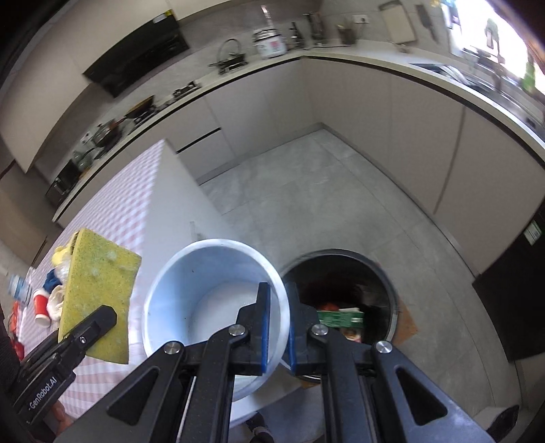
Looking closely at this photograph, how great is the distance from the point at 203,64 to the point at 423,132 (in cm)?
194.7

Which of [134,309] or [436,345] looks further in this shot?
[436,345]

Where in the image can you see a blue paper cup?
(211, 307)

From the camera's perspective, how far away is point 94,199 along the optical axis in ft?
1.669

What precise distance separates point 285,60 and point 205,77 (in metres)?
0.830

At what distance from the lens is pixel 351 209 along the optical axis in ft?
4.063

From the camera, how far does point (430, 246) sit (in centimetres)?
93.0

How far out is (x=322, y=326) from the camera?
0.248 ft

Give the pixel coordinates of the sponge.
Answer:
(99, 290)

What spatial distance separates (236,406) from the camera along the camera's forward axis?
25.3 centimetres

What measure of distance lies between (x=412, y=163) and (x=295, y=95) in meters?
1.138

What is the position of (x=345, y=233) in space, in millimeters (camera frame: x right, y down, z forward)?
(416, -9, 1160)

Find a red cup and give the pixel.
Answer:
(43,305)

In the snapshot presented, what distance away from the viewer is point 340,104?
127.0 cm

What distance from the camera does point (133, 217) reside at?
31.2 cm

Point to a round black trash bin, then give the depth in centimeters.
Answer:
[371,276], 35.6 centimeters

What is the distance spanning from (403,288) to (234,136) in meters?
1.678

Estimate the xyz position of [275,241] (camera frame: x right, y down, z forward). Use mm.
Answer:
(10, 34, 1284)

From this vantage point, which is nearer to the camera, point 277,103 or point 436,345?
point 436,345

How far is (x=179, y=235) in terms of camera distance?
38.5cm

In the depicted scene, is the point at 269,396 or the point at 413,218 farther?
the point at 413,218

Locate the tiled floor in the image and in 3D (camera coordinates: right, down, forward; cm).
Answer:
[307,198], at (22.9, -25.4, 140.0)
